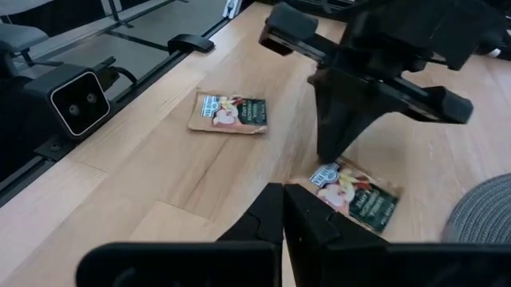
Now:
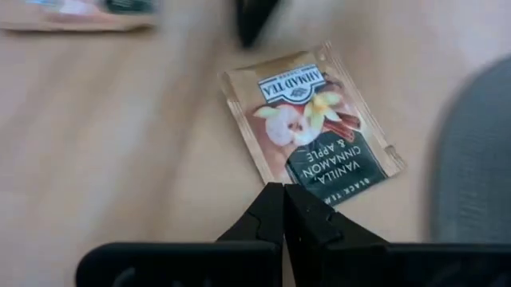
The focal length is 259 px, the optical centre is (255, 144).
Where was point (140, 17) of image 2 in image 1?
[257, 126]
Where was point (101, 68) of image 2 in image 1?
[236, 154]
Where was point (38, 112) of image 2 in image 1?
[206, 176]
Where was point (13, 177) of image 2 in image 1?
[196, 208]
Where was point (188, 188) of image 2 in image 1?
hidden
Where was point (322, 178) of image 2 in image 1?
hidden
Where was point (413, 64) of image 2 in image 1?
[430, 171]
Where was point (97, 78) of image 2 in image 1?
[234, 160]
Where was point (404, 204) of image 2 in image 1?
hidden
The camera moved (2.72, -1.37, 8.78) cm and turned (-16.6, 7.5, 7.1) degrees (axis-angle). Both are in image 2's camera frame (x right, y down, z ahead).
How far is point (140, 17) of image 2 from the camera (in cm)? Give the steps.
Match in image 1: (257, 126)
Lens distortion: small
With the camera's turn undone = (257, 126) rotated by (16.6, -7.5, -7.1) degrees = (214, 48)
Parallax in x = 214 - 140 = 74 px
Pixels from centre = 214 - 255 = -41 px
Depth = (focal length · move right - pixels from centre · move ahead) / parallax = (259 · 2.72 - (-41) · 8.78) / 74 = (704.48 - (-359.98)) / 74 = 1064.46 / 74 = 14.4 cm
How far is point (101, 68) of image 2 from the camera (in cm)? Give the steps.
Match in image 1: (236, 154)
Lens distortion: small
With the camera's turn undone = (236, 154) rotated by (16.6, -7.5, -7.1) degrees = (197, 82)
Parallax in x = 197 - 101 = 96 px
Pixels from centre = 197 - 255 = -58 px
Depth = (focal length · move right - pixels from centre · move ahead) / parallax = (259 · 2.72 - (-58) · 8.78) / 96 = (704.48 - (-509.24)) / 96 = 1213.72 / 96 = 12.6 cm
